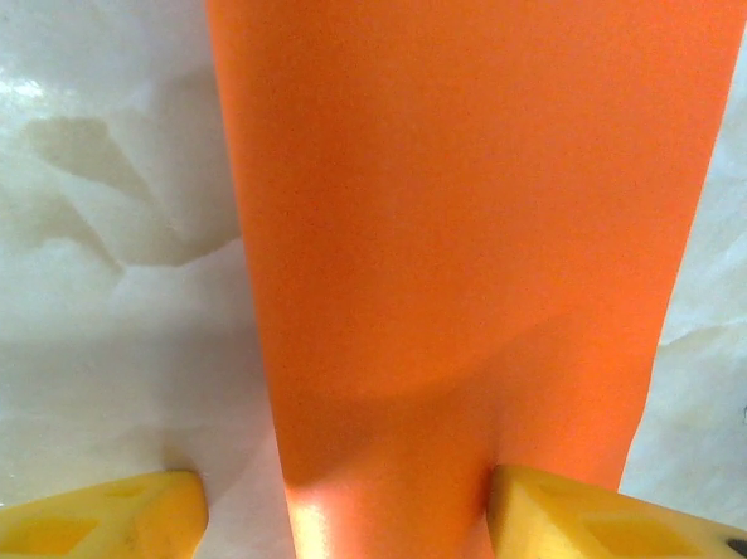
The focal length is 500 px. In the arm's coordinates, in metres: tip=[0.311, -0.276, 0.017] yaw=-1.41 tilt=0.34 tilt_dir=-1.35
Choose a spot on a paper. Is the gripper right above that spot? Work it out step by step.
Paper: pixel (445, 252)
Spot straight below the gripper: (339, 487)
Gap right in the image ≈ 0.016 m
Gap up in the image ≈ 0.046 m
Image right, in the arm's axes = (cos(yaw), sin(yaw)) = (cos(-1.41), sin(-1.41)) = (0.160, -0.987)
Image up, in the arm's axes = (-sin(yaw), cos(yaw)) = (0.987, 0.160)
Move = gap right × image right + gap up × image up = 0.016 × (0.160, -0.987) + 0.046 × (0.987, 0.160) = (0.048, -0.008) m
Target = tip + move = (0.311, -0.276) + (0.048, -0.008) = (0.359, -0.284) m
Distance to move = √(0.048² + (-0.008)²) = 0.049 m
Lined up (within 0.02 m)? 0.049 ≥ 0.02, so no
